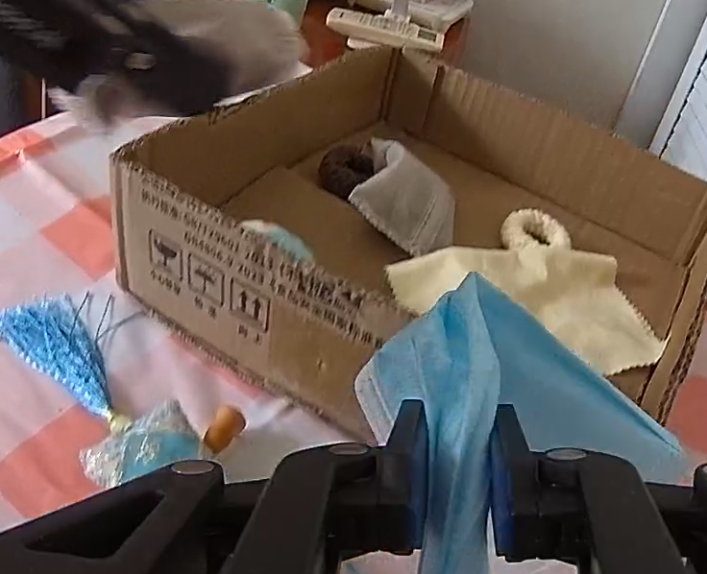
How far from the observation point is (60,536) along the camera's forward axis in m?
0.081

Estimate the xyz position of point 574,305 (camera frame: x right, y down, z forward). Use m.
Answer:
(0.114, 0.010, 0.360)

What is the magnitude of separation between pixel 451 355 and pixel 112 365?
20.9cm

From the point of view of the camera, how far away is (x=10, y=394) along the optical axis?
287 mm

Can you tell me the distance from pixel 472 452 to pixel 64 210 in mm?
323

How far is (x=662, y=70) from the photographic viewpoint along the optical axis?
3.113 feet

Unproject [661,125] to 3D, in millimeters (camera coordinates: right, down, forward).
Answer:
(454, -241, 978)

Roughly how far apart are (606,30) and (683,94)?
14.8 centimetres

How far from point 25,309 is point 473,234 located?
0.249 metres

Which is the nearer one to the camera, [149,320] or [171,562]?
[171,562]

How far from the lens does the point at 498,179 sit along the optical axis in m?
0.467

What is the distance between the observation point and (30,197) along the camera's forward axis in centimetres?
38.7

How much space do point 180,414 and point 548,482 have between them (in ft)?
0.654

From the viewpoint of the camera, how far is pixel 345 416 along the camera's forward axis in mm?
293

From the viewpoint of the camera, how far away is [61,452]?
0.271 m

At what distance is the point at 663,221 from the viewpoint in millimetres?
420

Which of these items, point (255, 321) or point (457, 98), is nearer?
point (255, 321)

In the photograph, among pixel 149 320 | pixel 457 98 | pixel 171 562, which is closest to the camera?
pixel 171 562

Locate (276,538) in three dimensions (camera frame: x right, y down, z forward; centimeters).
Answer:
(-1.0, 2.9, 8.0)

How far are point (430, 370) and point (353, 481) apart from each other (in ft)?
0.158

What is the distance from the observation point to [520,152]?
1.485 feet

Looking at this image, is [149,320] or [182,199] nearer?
[182,199]

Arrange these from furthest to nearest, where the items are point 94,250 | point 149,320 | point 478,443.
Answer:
1. point 94,250
2. point 149,320
3. point 478,443
